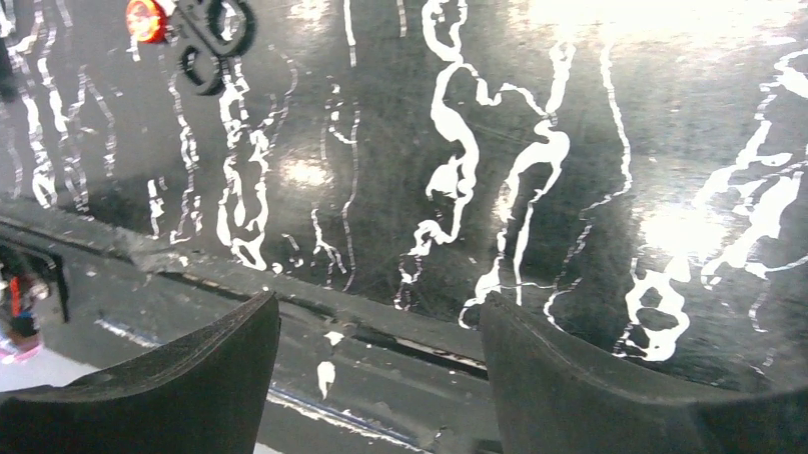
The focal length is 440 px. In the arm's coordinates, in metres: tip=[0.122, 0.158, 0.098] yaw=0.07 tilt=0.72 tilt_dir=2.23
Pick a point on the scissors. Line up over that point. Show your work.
Scissors: pixel (201, 52)
Where the gripper would land: (452, 236)
Error right in the picture ≈ -0.157 m
Error up in the picture ≈ 0.096 m
Picture right, in the arm's axes = (cos(yaw), sin(yaw)) = (cos(0.07), sin(0.07)) = (0.998, 0.070)
Picture up, in the arm's axes = (-sin(yaw), cos(yaw)) = (-0.070, 0.998)
Move = error right × picture right + error up × picture up = -0.157 × (0.998, 0.070) + 0.096 × (-0.070, 0.998) = (-0.163, 0.085) m
Goal = tip + move = (0.122, 0.158) + (-0.163, 0.085) = (-0.041, 0.243) m
Length of the move = √((-0.163)² + 0.085²) = 0.184 m
Already lined up (within 0.02 m)? 0.184 ≥ 0.02, so no
